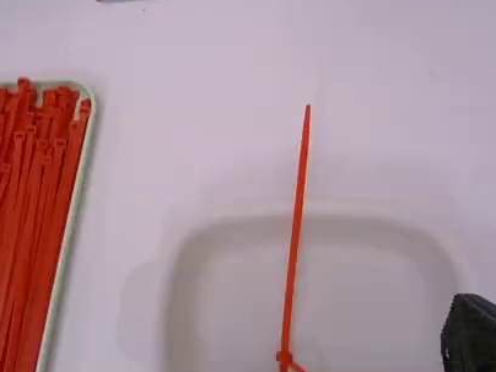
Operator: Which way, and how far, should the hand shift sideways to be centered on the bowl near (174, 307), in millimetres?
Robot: 28 mm left
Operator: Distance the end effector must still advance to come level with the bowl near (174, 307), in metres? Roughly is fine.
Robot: 0.17 m
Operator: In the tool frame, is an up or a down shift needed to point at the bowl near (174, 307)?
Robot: down
